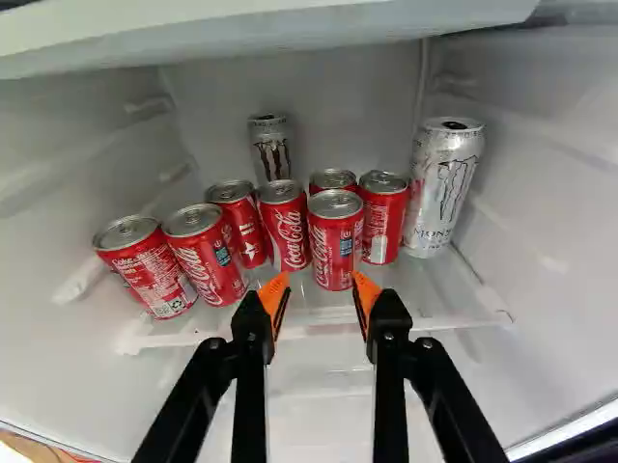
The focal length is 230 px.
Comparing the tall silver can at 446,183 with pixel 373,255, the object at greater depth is pixel 373,255.
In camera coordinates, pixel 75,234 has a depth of 195 mm.
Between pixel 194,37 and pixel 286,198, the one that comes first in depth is pixel 194,37.
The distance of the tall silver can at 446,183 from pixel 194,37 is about 228 mm.
